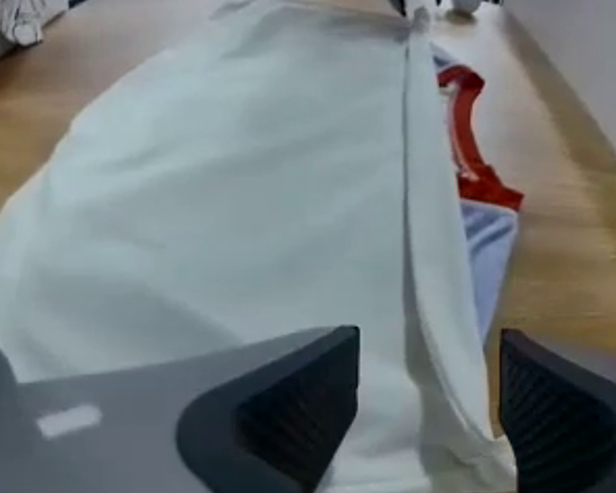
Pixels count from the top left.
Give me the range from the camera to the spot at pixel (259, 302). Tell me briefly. Roughly 5.9 in from the viewpoint.
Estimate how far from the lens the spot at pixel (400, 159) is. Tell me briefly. 7.8 in.
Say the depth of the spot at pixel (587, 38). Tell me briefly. About 8.9 in from the camera.
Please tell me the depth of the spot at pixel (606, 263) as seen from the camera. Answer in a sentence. That's 5.8 in.
